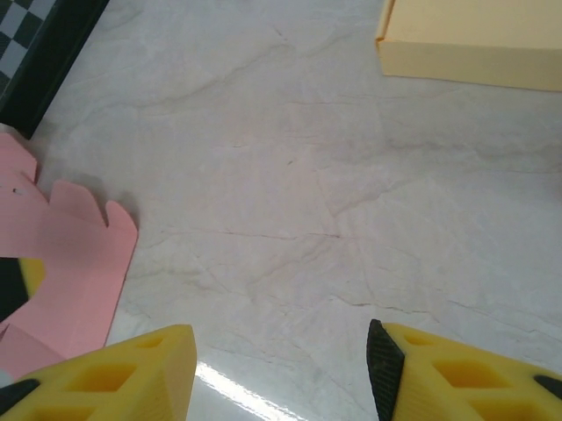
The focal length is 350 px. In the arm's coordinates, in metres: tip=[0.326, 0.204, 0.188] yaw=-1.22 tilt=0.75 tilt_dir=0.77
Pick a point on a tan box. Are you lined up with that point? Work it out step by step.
Tan box: pixel (504, 43)
Going straight down, the gripper lands at: (365, 305)
Offset right in the image ≈ 0.100 m
Offset up in the image ≈ 0.159 m
Image right, in the arm's axes = (cos(yaw), sin(yaw)) = (cos(-1.22), sin(-1.22)) = (0.344, -0.939)
Image up, in the arm's axes = (-sin(yaw), cos(yaw)) = (0.939, 0.344)
Move = offset right × image right + offset up × image up = 0.100 × (0.344, -0.939) + 0.159 × (0.939, 0.344) = (0.184, -0.039) m
New position = tip + move = (0.326, 0.204) + (0.184, -0.039) = (0.510, 0.165) m
Length of the move = √(0.184² + (-0.039)²) = 0.188 m
Lined up (within 0.02 m)? 0.188 ≥ 0.02, so no
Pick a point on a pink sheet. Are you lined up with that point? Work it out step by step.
Pink sheet: pixel (84, 252)
Going straight down, the gripper lands at: (365, 305)
Offset right in the image ≈ -0.291 m
Offset up in the image ≈ 0.051 m
Image right, in the arm's axes = (cos(yaw), sin(yaw)) = (cos(-1.22), sin(-1.22)) = (0.344, -0.939)
Image up, in the arm's axes = (-sin(yaw), cos(yaw)) = (0.939, 0.344)
Move = offset right × image right + offset up × image up = -0.291 × (0.344, -0.939) + 0.051 × (0.939, 0.344) = (-0.052, 0.291) m
New position = tip + move = (0.326, 0.204) + (-0.052, 0.291) = (0.274, 0.495) m
Length of the move = √((-0.052)² + 0.291²) = 0.296 m
Lined up (within 0.02 m)? 0.296 ≥ 0.02, so no
